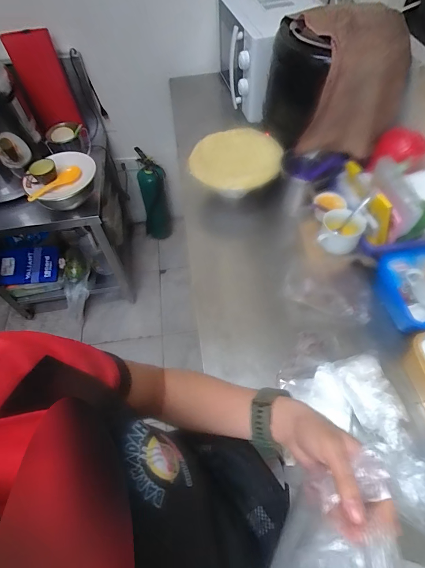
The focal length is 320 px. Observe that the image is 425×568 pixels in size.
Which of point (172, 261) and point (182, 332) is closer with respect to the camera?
point (182, 332)

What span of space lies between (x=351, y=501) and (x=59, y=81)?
1.44 meters

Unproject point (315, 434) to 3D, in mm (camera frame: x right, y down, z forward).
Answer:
(101, 147, 316)

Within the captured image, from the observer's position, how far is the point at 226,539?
15.00 inches

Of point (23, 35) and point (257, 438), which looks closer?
point (257, 438)

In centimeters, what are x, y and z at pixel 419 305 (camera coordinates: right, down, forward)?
(39.9, 4.2, 62.5)

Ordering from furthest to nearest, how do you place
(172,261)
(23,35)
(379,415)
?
1. (172,261)
2. (23,35)
3. (379,415)

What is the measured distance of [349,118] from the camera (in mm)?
754

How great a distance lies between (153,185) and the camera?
1.59 m

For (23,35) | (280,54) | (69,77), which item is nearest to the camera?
(280,54)

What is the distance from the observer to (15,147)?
1.13 meters

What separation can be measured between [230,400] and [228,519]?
0.446 feet

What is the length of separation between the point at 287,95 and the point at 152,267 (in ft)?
3.52

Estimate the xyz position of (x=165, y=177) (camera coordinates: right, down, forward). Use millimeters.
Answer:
(-223, -506, 1538)

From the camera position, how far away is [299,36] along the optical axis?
2.433 ft

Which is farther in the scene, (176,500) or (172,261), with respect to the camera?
(172,261)

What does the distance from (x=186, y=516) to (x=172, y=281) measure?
1322 millimetres

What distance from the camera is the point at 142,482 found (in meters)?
0.26

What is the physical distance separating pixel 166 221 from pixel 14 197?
744 millimetres

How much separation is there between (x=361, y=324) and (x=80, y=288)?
4.060 feet

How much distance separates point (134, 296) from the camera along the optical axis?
1.56 meters

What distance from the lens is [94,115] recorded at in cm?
138.1

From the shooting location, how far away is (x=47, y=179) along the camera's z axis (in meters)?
1.06
